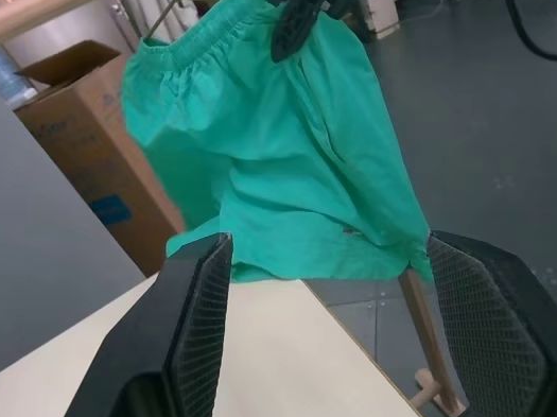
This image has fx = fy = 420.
Input: Looking at this photo, what's the depth of the shorts near x=276, y=155? Reply in plain English.
Output: The shorts near x=276, y=155 is at a depth of 424 millimeters.
Input: Along the viewing direction, how far away is pixel x=190, y=233? Reply in plain English.
Output: Seen from the camera, pixel x=190, y=233 lies at a depth of 521 millimeters.
Input: What is the distance between the camera and pixel x=247, y=81? Reply in plain English.
Output: The z-distance from the camera to pixel x=247, y=81 is 394 millimeters.
